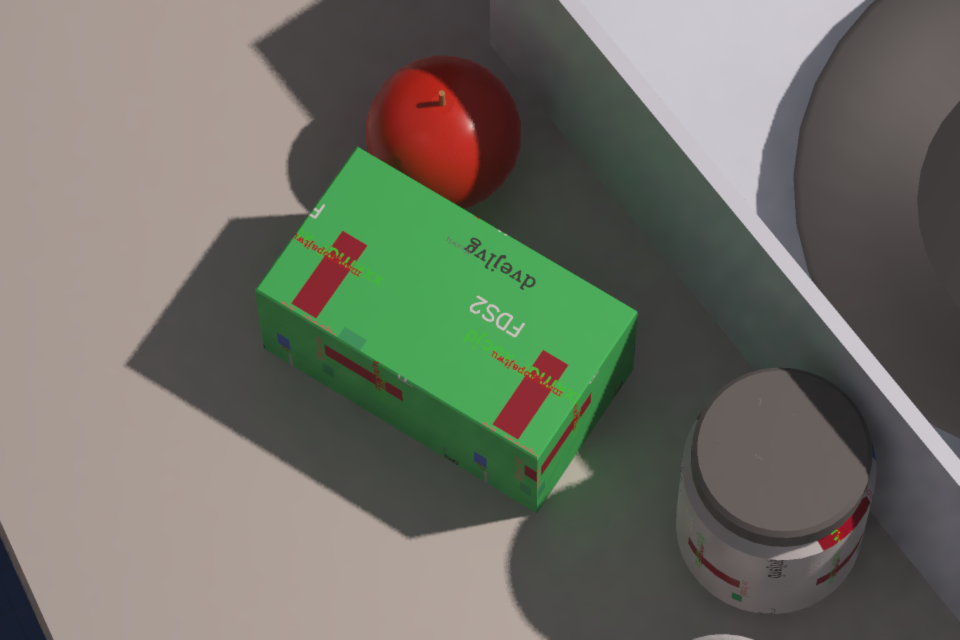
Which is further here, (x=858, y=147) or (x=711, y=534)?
(x=858, y=147)

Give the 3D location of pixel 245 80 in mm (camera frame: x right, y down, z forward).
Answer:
(-99, -101, 1723)

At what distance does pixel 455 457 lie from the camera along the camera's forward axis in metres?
1.651

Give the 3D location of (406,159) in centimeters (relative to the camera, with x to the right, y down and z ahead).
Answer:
(-3.0, -6.5, 165.5)

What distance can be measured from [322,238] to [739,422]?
0.187 meters

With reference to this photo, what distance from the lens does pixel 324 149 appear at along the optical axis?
1.711 m

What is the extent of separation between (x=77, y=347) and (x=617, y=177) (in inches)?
9.15

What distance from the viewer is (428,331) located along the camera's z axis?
5.282 ft

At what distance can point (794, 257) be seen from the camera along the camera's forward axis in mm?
1688

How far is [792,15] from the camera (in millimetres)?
1728

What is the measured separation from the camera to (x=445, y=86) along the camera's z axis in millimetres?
1657

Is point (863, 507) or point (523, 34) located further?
point (523, 34)

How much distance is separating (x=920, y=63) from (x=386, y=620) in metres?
0.325

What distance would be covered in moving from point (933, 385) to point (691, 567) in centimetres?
12.4

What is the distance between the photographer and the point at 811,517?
5.084 feet

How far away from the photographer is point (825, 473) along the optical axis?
1.556 meters
